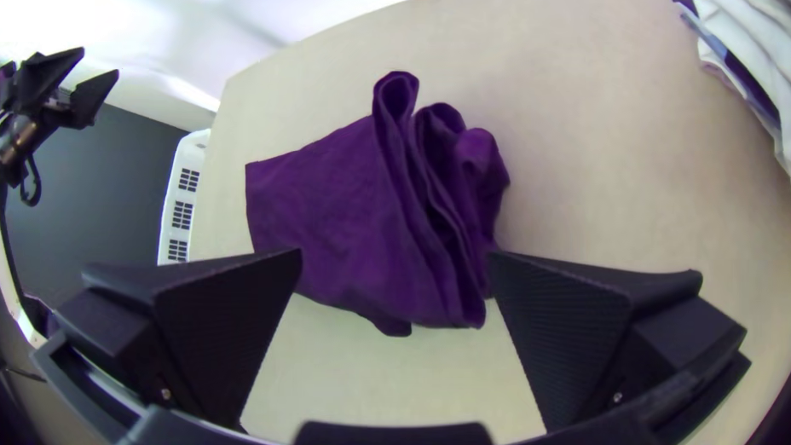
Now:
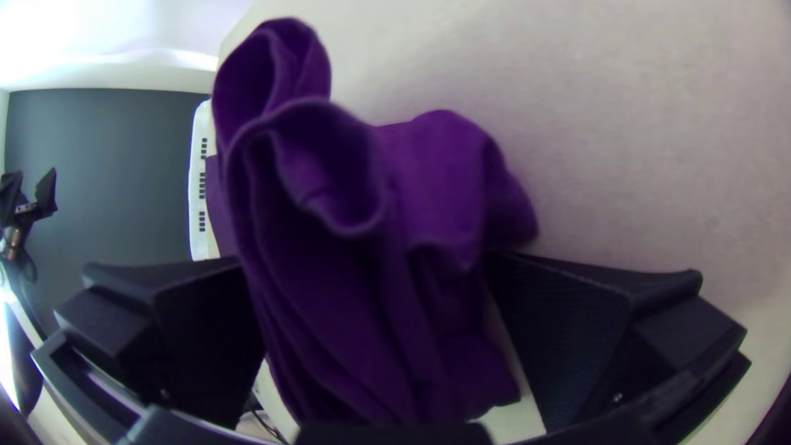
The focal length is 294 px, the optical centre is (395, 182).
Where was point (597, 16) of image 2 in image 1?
[533, 91]
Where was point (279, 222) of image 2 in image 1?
[429, 144]
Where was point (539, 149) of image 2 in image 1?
[506, 149]
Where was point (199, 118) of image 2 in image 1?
[184, 149]
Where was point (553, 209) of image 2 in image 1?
[514, 173]
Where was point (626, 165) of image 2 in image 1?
[545, 151]
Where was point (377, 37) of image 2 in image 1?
hidden
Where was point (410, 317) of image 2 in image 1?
[471, 189]
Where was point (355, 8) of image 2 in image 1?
hidden
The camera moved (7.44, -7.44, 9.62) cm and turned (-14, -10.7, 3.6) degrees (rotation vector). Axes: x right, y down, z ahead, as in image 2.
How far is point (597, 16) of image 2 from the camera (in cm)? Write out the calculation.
Same point in image 1: (533, 91)
Lens distortion: too large to triangulate
Depth ~ 7.5 cm
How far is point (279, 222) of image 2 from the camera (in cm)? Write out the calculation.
Same point in image 1: (429, 144)
Lens distortion: small
Corrected for the turn = (429, 144) rotated by (14, 10.7, -3.6) degrees = (486, 59)
Shift in x = 486 - 279 = 207 px
Pixels from centre = 486 - 395 = 91 px
Depth = (focal length * move right - pixels from centre * move ahead) / shift = (294 * 7.44 - 91 * 9.62) / 207 = (2187.36 - 875.42) / 207 = 1311.94 / 207 = 6.3 cm
